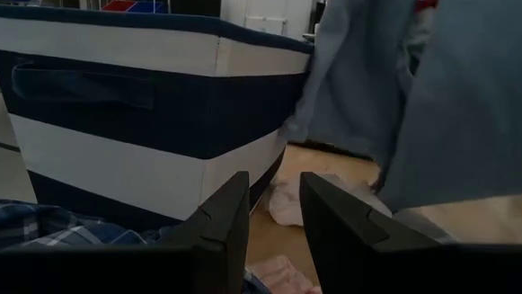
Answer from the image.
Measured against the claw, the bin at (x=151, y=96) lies left.
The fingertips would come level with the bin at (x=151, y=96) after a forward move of 11.4 centimeters.
